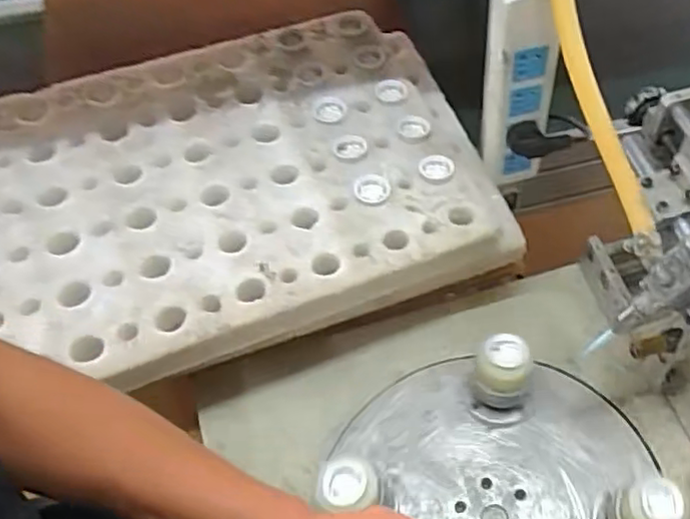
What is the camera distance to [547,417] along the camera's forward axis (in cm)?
62.5

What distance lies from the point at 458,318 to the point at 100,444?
425 millimetres

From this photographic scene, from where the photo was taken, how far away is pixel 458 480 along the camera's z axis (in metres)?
0.604

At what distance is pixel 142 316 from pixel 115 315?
25mm

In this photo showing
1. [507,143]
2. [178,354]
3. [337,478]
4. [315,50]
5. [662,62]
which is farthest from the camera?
[662,62]

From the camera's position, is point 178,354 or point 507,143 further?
point 507,143

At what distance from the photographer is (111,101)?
0.788 metres

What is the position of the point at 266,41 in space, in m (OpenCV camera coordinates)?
(-0.080, -0.246, 0.801)

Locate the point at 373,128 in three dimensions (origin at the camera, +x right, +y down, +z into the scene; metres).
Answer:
(0.035, -0.136, 0.702)

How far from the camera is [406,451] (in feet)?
2.063

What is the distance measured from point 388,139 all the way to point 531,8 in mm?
205

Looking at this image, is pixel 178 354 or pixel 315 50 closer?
pixel 178 354

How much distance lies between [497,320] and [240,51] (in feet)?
1.405

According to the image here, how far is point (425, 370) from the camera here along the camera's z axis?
2.202ft

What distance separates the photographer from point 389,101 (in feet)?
2.411

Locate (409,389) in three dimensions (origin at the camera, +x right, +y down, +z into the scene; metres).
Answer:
(0.069, 0.138, 0.662)

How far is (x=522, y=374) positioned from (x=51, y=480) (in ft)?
1.224

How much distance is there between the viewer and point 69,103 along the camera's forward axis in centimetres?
78.9

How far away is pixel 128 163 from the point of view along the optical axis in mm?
721

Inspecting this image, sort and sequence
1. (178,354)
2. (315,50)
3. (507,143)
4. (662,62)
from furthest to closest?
1. (662,62)
2. (315,50)
3. (507,143)
4. (178,354)

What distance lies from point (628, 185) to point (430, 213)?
20.2 centimetres

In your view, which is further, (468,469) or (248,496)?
(468,469)

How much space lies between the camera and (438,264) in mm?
611
